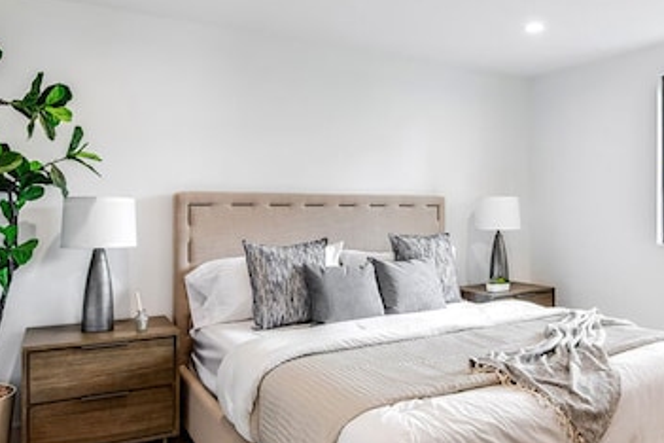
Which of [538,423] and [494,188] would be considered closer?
[538,423]

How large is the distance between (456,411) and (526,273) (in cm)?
351

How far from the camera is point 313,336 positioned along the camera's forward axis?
2771 millimetres

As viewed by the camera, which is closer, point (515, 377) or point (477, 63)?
point (515, 377)

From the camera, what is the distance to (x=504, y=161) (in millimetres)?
4903

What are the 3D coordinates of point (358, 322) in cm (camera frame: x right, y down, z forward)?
(15, 53, 307)

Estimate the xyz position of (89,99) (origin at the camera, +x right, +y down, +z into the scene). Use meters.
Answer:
(-1.37, -0.71, 3.45)

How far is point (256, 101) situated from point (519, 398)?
8.67 feet

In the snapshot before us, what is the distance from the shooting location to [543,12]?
130 inches

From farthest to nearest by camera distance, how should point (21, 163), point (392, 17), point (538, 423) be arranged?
point (392, 17) → point (21, 163) → point (538, 423)

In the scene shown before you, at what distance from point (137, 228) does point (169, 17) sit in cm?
129

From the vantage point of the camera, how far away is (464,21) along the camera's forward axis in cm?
353

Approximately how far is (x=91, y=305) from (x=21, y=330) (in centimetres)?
48

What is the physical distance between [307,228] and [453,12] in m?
1.66

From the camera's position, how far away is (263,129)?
3.90 meters

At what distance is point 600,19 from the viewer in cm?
340

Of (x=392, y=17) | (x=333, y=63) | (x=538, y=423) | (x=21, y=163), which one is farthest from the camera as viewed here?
(x=333, y=63)

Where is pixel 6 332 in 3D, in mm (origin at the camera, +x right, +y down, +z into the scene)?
(-1715, 582, 3294)

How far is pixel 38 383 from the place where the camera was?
2.90 m

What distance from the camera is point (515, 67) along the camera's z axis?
15.2 ft

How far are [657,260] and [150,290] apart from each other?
11.3 ft

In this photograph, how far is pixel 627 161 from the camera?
415 cm
